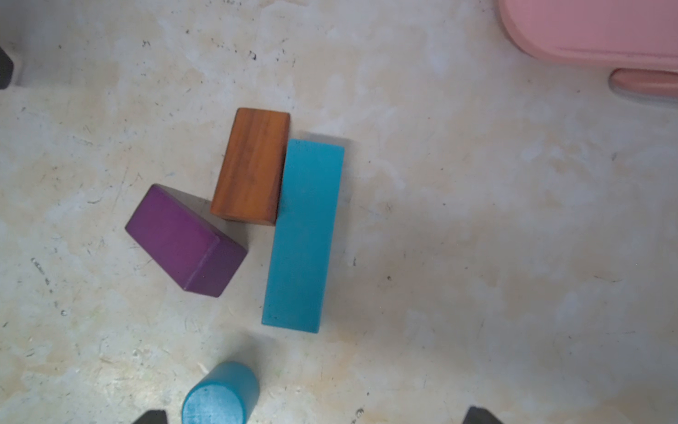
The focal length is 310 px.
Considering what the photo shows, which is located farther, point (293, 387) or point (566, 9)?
point (566, 9)

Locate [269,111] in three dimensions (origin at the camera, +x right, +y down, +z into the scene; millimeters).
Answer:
(-38, -50, 169)

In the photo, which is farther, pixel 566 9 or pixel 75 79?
pixel 566 9

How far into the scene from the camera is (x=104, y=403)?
0.149 m

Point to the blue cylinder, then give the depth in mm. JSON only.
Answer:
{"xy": [220, 406], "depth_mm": 127}

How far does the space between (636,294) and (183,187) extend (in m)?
0.253

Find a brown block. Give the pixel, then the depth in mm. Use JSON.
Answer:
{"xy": [252, 166], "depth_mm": 155}

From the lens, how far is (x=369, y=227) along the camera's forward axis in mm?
171

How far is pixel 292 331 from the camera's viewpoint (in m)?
0.161

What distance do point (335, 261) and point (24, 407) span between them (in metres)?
0.183

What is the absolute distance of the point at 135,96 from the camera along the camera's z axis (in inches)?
6.75

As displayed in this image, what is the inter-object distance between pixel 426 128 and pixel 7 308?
0.248 m

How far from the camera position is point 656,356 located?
17.2 cm

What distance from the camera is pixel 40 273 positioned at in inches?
6.12

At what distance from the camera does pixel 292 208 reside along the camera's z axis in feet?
0.511

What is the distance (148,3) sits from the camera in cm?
17.9

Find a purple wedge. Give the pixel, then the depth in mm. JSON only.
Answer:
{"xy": [184, 240], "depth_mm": 146}

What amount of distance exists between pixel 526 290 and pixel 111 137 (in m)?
0.241

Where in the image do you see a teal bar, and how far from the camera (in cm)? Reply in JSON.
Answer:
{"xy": [302, 234], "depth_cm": 15.5}

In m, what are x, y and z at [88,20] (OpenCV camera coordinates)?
(-0.142, -0.101, 0.175)
